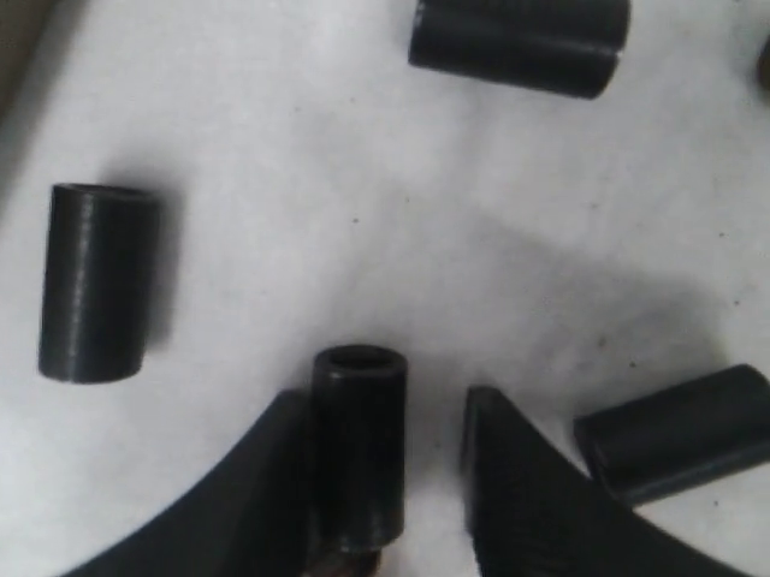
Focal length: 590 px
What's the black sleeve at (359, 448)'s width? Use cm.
1.6 centimetres
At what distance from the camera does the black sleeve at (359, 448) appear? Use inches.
4.1 inches
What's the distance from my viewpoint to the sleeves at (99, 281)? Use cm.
10.0 centimetres
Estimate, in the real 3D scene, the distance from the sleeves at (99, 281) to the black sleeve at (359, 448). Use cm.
5.2 centimetres
